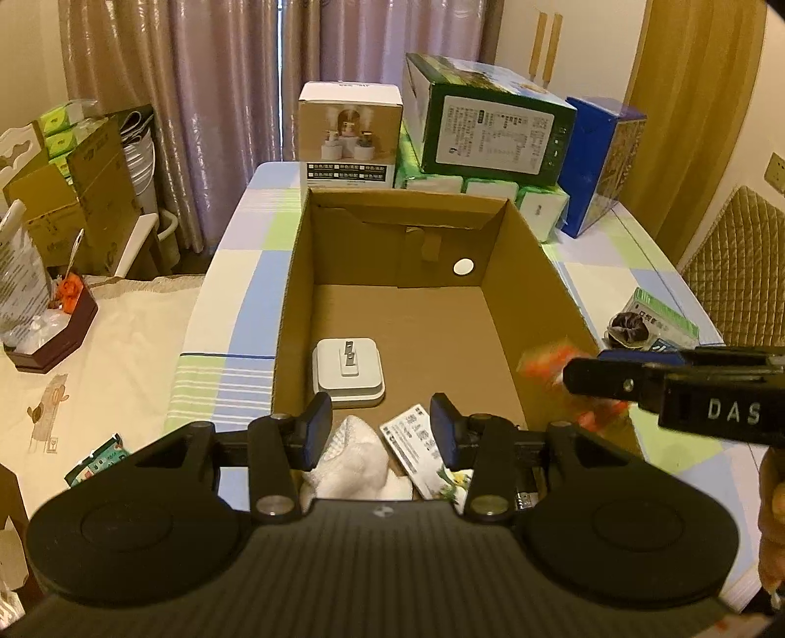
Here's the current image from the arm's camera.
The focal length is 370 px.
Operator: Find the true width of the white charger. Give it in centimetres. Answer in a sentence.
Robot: I'd estimate 6.1 cm.
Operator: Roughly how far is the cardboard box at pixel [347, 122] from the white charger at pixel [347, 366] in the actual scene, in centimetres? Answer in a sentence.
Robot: That's roughly 31.1 cm.
